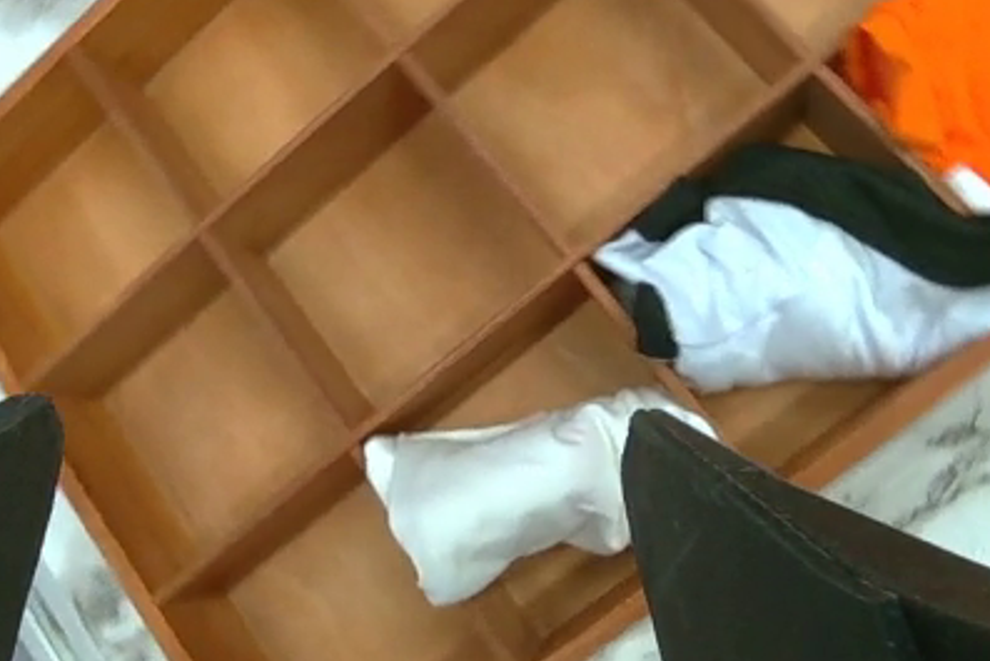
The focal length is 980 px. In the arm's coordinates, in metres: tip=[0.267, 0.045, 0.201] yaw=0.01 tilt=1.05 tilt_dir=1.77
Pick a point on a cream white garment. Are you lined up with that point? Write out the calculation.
Cream white garment: at (771, 290)
Spot straight below the gripper: (493, 446)
Offset right in the picture ≈ 0.075 m
Offset up in the picture ≈ 0.041 m
Picture right, in the arm's axes = (cos(yaw), sin(yaw)) = (cos(0.01), sin(0.01)) = (1.000, 0.010)
Picture up, in the arm's axes = (-sin(yaw), cos(yaw)) = (-0.010, 1.000)
Move = offset right * picture right + offset up * picture up = 0.075 * (1.000, 0.010) + 0.041 * (-0.010, 1.000) = (0.075, 0.042) m
Target = tip + move = (0.267, 0.045) + (0.075, 0.042) = (0.342, 0.087) m
Distance to move = sqrt(0.075^2 + 0.042^2) = 0.086 m
Lined up (within 0.02 m)? 0.086 >= 0.02, so no
